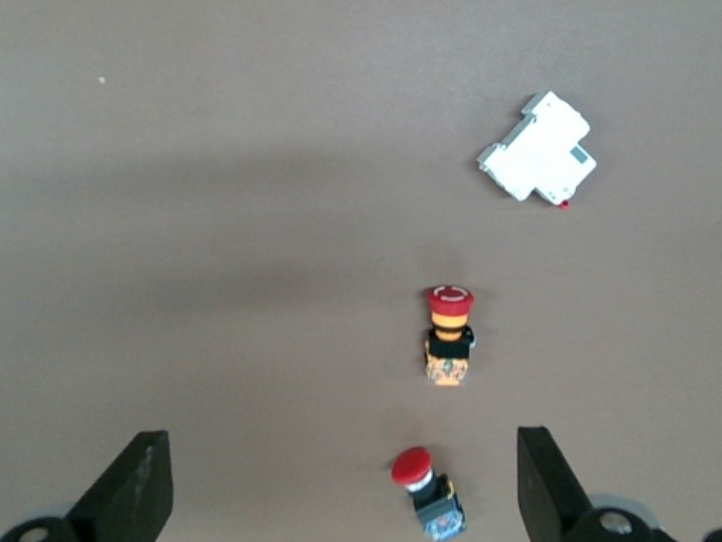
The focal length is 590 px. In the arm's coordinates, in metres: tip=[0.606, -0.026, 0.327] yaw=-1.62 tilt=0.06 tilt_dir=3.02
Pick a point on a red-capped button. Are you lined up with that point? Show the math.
Red-capped button: at (415, 462)
Where the gripper would land: (367, 227)
Gap right in the image ≈ 0.038 m
Gap up in the image ≈ -0.206 m
Image right, in the arm's axes = (cos(yaw), sin(yaw)) = (cos(-1.62), sin(-1.62)) = (-0.049, -0.999)
Image up, in the arm's axes = (-sin(yaw), cos(yaw)) = (0.999, -0.049)
Move = gap right × image right + gap up × image up = 0.038 × (-0.049, -0.999) + (-0.206) × (0.999, -0.049) = (-0.208, -0.028) m
Target = tip + move = (0.606, -0.026) + (-0.208, -0.028) = (0.398, -0.054) m
Length of the move = √((-0.208)² + (-0.028)²) = 0.210 m
Lined up (within 0.02 m)? 0.210 ≥ 0.02, so no
